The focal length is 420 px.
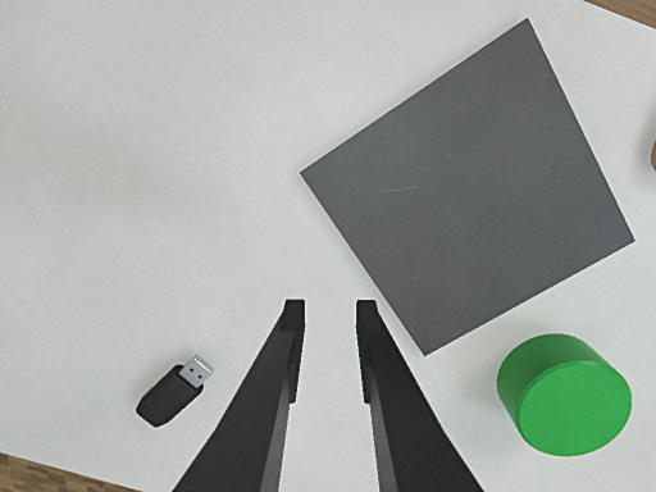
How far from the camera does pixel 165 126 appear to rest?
0.179 meters

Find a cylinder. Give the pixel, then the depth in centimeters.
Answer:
(563, 395), 18.3 centimeters

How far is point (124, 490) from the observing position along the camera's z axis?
116.9 centimetres

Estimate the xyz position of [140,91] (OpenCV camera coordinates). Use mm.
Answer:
(-78, -64, 175)

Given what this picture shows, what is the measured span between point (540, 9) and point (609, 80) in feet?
0.133

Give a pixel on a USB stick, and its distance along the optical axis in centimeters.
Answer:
(174, 391), 20.6 centimeters

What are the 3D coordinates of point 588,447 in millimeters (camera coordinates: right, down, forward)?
(118, 92, 191)

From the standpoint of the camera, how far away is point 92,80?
0.572 feet

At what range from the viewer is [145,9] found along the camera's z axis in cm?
16.6

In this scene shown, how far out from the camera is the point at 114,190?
0.616 ft

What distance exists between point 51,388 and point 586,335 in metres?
0.270

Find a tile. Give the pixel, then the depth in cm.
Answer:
(472, 192), 18.1 cm

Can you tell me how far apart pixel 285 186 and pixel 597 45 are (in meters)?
0.137

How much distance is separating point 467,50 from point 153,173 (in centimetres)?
14.1

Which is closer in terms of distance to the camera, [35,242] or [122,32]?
[122,32]

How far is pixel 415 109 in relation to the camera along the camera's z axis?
6.76 inches

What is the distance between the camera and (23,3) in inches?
6.55

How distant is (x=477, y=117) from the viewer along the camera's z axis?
17.2cm

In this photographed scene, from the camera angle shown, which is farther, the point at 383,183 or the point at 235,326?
the point at 235,326

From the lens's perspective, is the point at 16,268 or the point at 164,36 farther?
the point at 16,268
